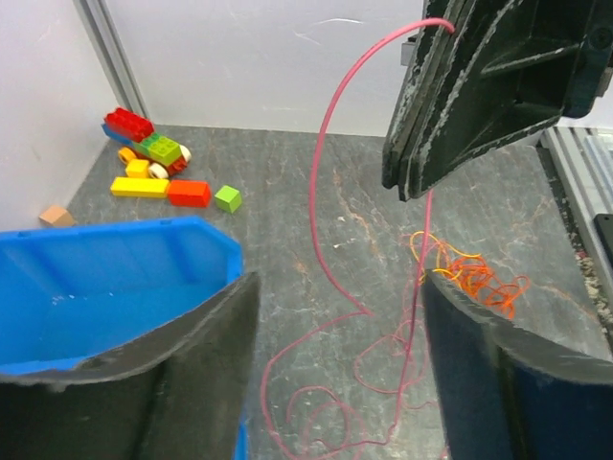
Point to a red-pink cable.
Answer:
(312, 192)

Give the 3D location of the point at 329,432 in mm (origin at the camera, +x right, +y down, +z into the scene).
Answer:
(24, 201, 407)

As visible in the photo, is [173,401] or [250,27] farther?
[250,27]

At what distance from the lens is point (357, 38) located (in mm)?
615

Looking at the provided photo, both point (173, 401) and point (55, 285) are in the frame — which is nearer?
point (173, 401)

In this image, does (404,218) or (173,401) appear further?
(404,218)

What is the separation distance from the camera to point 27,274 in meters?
0.464

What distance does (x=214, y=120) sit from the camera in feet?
2.498

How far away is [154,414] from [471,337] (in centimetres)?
6.6

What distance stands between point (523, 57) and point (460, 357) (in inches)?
3.42

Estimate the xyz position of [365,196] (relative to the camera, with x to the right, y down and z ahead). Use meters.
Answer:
(0.088, -0.049, 0.603)

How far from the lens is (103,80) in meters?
0.684

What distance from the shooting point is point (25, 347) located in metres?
0.451

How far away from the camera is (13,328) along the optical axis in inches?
17.23

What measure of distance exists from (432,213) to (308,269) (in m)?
0.199

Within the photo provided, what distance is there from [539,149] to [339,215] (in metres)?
0.393

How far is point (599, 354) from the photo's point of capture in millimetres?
440

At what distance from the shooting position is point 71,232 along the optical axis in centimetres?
43.2
